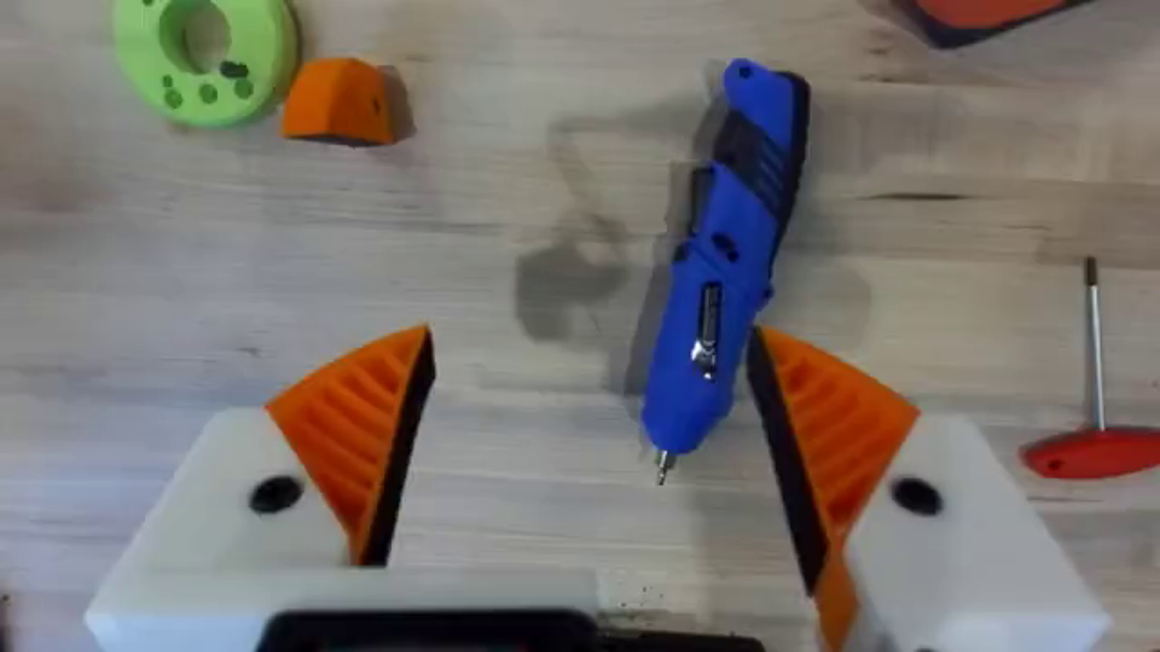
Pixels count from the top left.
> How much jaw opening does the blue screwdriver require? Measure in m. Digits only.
0.052
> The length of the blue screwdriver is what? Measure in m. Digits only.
0.201
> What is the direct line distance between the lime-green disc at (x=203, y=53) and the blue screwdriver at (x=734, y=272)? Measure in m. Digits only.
0.304
